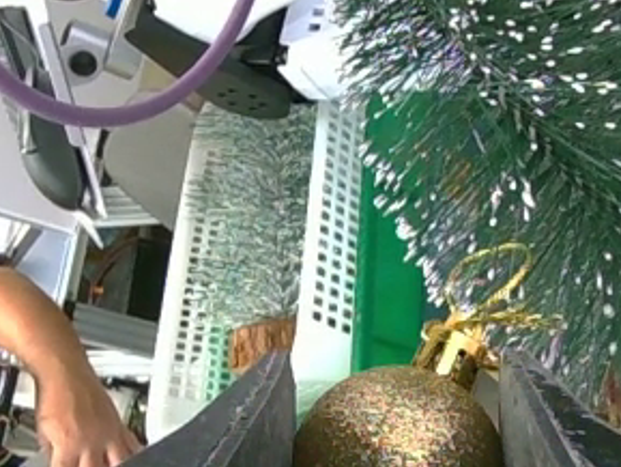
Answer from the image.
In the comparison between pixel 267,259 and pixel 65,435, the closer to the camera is pixel 267,259.
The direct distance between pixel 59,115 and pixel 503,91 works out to seventeen centimetres.
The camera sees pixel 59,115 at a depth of twenty-eight centimetres.
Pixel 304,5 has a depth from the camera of fifty-two centimetres.
